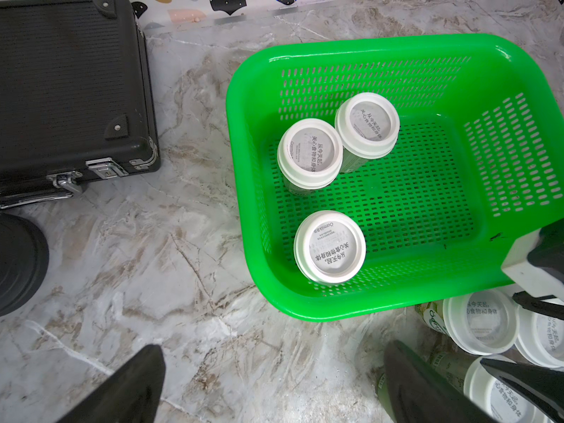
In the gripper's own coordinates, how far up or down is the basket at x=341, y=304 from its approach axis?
Down: 2.5 in
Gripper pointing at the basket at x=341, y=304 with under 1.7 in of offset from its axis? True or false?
False
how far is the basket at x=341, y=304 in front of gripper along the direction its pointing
3.4 in
